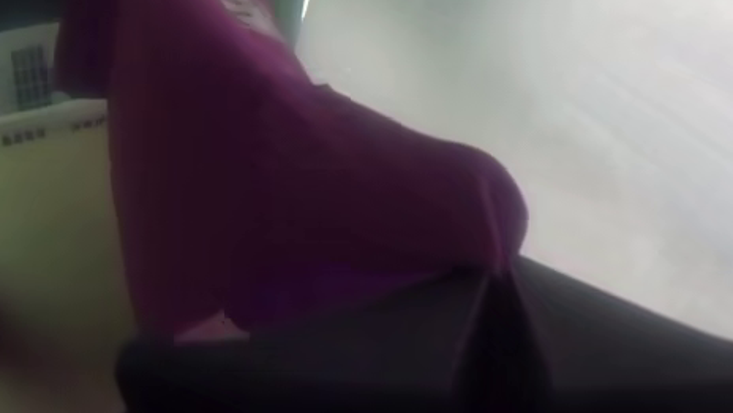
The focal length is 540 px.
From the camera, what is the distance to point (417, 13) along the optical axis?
2.889 feet

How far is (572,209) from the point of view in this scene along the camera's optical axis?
72.2cm

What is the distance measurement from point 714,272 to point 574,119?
276 mm

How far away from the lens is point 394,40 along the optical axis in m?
0.95

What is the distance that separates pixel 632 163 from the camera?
0.62 m

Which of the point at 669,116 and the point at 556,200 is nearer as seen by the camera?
the point at 669,116

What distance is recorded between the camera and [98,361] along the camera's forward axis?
489 millimetres

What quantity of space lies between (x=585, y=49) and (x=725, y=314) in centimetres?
38.9

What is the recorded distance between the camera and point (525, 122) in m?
0.75

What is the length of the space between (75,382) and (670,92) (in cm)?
71.8

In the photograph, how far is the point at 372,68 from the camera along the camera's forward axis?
103.7cm

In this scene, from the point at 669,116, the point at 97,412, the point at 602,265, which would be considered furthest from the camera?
the point at 602,265

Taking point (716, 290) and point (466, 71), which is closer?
point (716, 290)

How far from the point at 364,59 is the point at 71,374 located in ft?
2.62

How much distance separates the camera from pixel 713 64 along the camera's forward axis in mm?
488

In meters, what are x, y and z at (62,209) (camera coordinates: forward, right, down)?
(0.617, -0.394, 0.019)

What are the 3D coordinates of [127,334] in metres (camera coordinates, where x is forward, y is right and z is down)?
(0.519, -0.255, 0.137)

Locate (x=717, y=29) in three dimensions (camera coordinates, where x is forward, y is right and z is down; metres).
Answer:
(0.470, 0.372, -0.186)

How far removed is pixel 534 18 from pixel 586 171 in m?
0.22

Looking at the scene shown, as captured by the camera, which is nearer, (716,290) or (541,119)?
(716,290)

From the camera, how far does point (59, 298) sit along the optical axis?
52.7 centimetres

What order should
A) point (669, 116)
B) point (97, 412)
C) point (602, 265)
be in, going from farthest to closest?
point (602, 265) > point (669, 116) > point (97, 412)

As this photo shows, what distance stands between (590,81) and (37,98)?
31.58 inches
